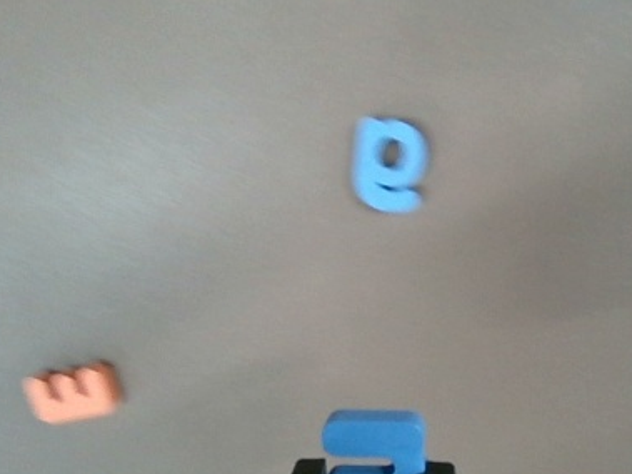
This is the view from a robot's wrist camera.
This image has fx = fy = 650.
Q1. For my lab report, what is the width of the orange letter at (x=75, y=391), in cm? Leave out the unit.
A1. 2

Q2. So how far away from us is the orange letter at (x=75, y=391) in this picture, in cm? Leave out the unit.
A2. 26

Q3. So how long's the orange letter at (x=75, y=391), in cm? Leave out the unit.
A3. 4

